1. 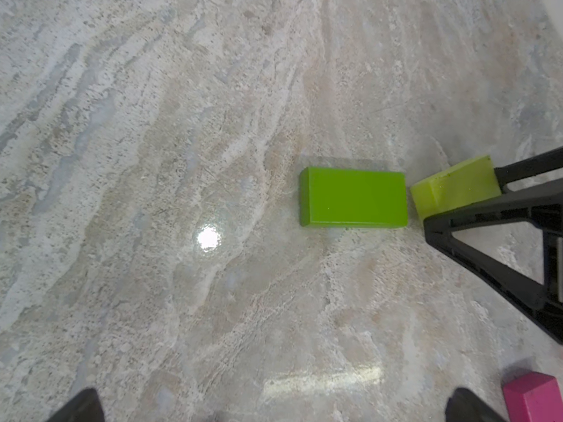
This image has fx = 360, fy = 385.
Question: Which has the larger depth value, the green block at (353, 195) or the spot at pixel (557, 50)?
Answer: The spot at pixel (557, 50)

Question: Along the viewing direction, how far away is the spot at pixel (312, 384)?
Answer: Around 7.6 inches

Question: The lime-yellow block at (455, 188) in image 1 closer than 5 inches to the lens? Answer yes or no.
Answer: No

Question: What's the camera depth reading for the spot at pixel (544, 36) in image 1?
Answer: Around 11.1 inches

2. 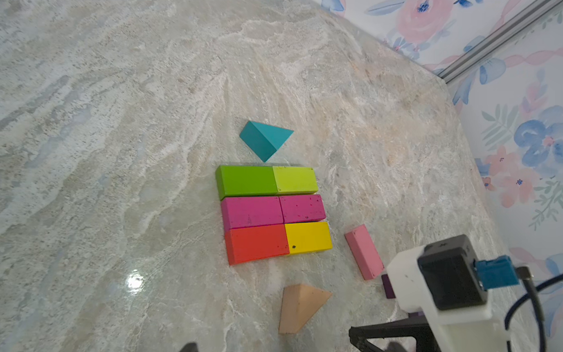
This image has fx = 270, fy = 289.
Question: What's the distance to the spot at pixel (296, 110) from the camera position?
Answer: Around 15.2 inches

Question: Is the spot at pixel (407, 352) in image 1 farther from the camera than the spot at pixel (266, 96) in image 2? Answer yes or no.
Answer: No

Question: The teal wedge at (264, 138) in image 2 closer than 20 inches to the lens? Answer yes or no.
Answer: Yes

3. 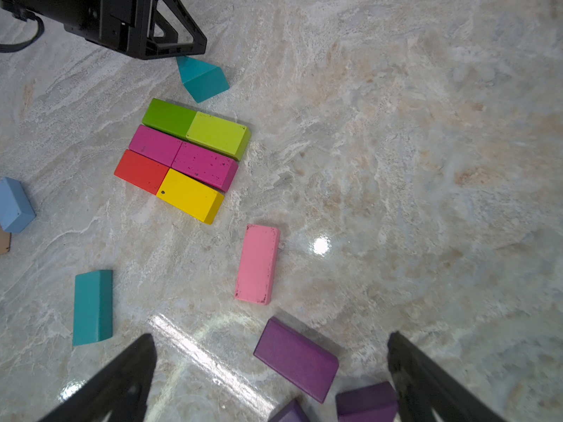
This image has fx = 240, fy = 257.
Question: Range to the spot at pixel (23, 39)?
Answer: Around 13.8 inches

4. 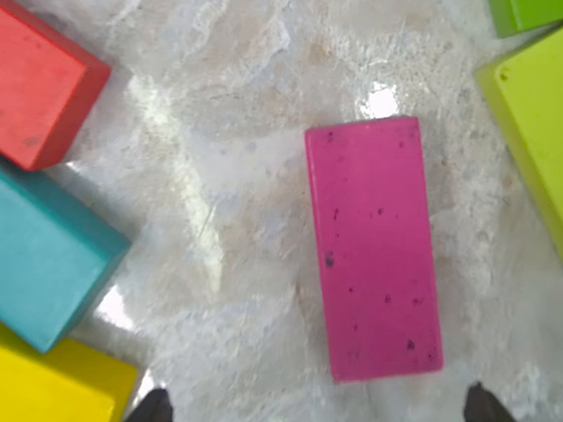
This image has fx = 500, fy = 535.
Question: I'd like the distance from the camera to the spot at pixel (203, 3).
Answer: Around 5.1 inches

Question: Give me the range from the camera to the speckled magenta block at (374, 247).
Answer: Around 4.9 inches

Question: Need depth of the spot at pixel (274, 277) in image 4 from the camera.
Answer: Around 5.6 inches

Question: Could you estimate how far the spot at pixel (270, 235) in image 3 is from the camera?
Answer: Around 8.0 inches

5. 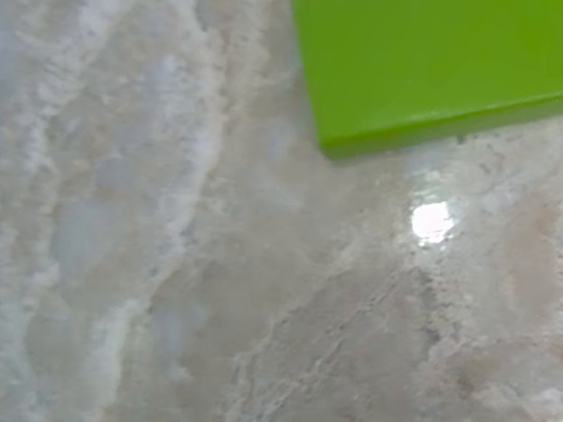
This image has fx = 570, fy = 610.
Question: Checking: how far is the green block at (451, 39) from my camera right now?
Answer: Around 4.3 inches

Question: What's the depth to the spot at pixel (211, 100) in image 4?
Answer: Around 5.3 inches

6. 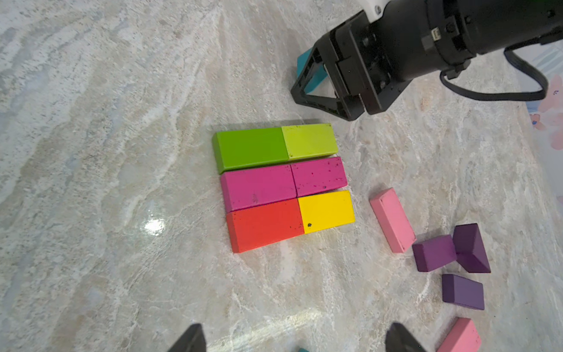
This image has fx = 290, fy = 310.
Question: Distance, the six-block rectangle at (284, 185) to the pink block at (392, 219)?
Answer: Around 5.1 inches

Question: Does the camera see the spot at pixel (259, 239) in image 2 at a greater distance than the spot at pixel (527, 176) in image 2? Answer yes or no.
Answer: No

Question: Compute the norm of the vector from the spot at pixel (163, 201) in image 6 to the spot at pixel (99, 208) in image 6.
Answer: Around 1.5 inches

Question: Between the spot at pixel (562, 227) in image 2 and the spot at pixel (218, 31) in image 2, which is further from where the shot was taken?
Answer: The spot at pixel (562, 227) in image 2

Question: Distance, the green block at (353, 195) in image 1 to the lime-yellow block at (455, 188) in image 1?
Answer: Around 2.5 inches

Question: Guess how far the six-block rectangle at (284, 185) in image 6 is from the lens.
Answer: Around 9.7 inches

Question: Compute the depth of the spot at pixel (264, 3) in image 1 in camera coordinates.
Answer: Around 8.4 inches

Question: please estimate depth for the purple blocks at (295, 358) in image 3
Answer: Around 7.0 inches

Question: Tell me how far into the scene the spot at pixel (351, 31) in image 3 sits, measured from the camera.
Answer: Around 9.8 inches

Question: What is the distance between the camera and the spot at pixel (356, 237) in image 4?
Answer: Around 4.9 inches

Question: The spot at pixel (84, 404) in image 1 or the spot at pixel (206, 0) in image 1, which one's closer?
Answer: The spot at pixel (84, 404) in image 1

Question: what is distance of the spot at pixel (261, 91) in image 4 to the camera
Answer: Around 5.2 inches

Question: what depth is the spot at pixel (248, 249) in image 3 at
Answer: Around 8.0 inches

